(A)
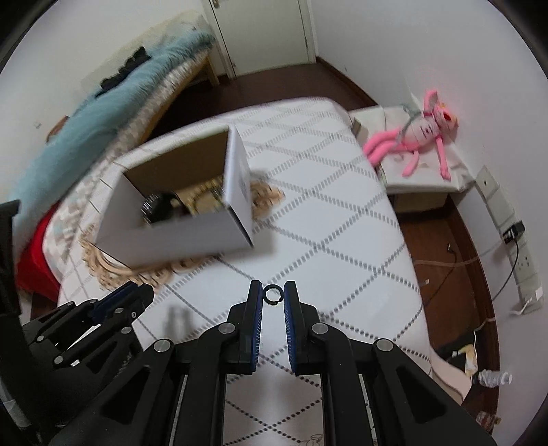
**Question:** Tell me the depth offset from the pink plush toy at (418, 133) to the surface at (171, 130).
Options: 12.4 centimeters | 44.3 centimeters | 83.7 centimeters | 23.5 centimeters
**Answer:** 83.7 centimeters

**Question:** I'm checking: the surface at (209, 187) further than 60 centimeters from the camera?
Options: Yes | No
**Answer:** No

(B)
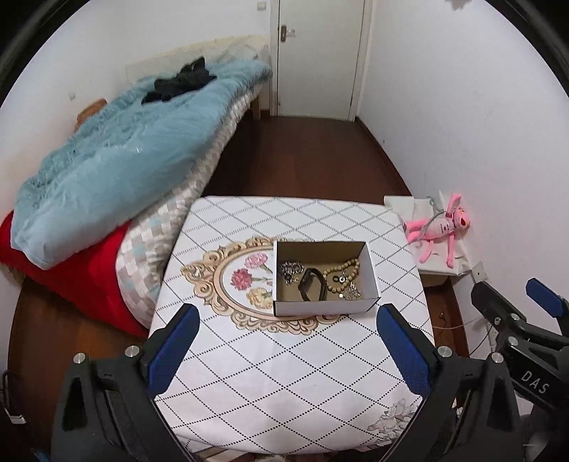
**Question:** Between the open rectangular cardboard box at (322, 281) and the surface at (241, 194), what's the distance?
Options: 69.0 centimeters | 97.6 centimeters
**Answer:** 97.6 centimeters

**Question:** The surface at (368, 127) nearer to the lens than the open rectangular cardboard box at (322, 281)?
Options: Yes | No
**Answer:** No

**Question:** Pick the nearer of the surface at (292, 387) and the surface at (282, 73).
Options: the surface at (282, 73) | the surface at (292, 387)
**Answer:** the surface at (292, 387)

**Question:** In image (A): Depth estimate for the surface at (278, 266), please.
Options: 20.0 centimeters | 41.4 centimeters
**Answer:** 20.0 centimeters

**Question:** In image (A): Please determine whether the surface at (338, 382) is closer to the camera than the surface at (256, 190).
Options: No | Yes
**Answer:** Yes

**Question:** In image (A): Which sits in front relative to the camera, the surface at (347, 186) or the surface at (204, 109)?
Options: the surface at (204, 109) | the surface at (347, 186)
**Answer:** the surface at (347, 186)

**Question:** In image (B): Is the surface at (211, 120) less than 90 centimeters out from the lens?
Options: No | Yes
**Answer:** Yes

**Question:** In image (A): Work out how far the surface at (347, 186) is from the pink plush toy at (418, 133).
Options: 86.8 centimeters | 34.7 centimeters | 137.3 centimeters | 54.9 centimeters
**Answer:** 54.9 centimeters

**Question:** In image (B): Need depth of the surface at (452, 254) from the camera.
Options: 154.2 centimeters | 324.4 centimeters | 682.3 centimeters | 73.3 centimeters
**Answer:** 73.3 centimeters

